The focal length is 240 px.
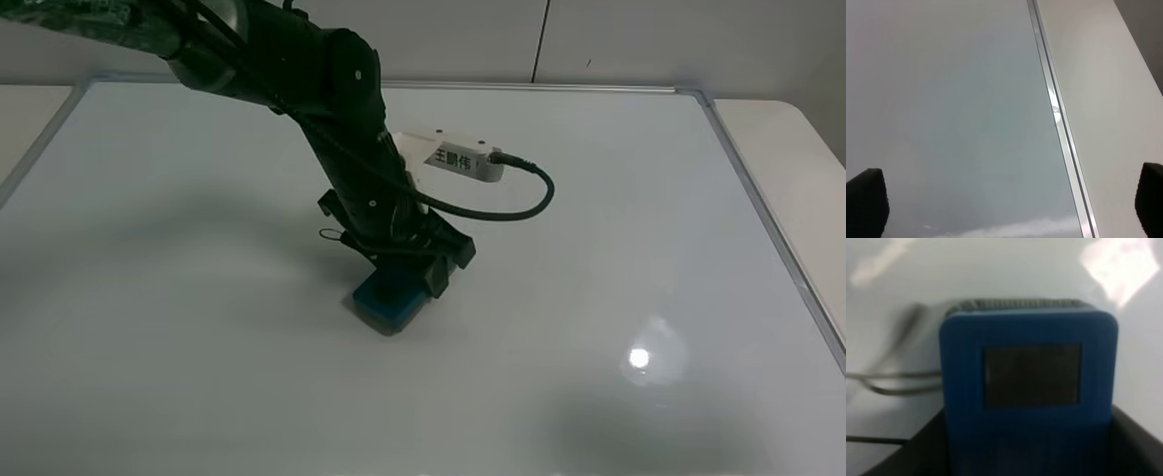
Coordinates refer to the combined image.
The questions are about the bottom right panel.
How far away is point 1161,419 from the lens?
210 millimetres

